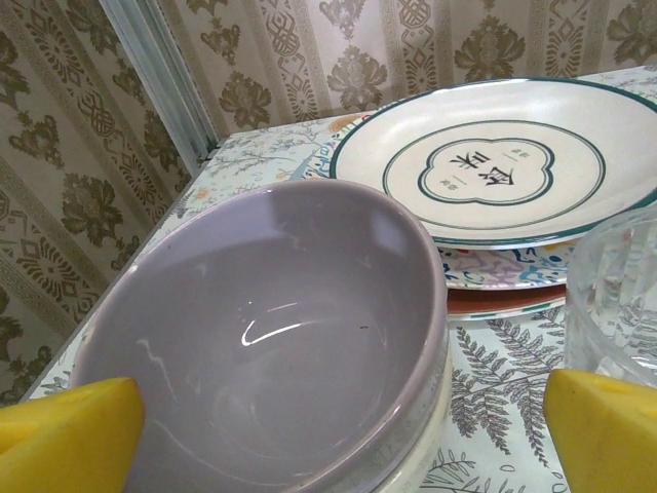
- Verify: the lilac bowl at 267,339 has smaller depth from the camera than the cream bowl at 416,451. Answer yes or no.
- no
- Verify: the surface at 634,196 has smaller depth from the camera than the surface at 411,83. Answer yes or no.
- yes
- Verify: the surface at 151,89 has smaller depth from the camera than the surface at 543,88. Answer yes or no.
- no
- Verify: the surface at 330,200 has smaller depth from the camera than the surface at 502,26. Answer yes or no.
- yes
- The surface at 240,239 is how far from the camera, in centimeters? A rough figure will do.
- 16 cm
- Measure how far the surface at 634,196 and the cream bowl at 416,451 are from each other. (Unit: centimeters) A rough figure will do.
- 17 cm
